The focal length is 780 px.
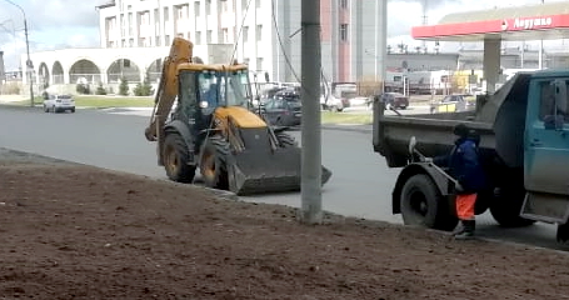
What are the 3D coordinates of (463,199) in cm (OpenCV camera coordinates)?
(215, 59, 922)

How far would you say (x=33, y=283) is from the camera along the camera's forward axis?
6.16 m

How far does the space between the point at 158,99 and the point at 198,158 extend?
244 cm

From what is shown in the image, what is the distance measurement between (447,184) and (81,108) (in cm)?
5553

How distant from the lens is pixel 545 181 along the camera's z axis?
29.9 feet

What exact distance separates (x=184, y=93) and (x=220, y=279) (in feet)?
35.6

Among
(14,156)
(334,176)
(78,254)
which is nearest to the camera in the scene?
(78,254)

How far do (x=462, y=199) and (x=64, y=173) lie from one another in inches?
381

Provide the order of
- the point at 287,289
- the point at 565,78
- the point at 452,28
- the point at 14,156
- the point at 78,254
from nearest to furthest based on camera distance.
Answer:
the point at 287,289 < the point at 78,254 < the point at 565,78 < the point at 14,156 < the point at 452,28

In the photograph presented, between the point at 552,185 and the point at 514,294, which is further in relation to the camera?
the point at 552,185

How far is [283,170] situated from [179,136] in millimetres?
3027

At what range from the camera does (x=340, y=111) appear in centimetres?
4673

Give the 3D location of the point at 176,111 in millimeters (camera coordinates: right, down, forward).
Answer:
(-2371, -844, 17437)

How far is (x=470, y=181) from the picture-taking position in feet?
30.1

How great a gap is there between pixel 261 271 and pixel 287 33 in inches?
2321

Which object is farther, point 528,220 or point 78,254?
point 528,220

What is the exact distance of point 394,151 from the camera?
11598 mm

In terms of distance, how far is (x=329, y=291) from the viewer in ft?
20.8

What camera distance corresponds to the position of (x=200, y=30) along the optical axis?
7965cm

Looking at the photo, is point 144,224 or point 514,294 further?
point 144,224

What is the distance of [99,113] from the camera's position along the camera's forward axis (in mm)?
54598

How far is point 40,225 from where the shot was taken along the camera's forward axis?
9.60m

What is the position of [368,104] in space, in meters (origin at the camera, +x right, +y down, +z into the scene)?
(5.95, -3.23, 54.69)
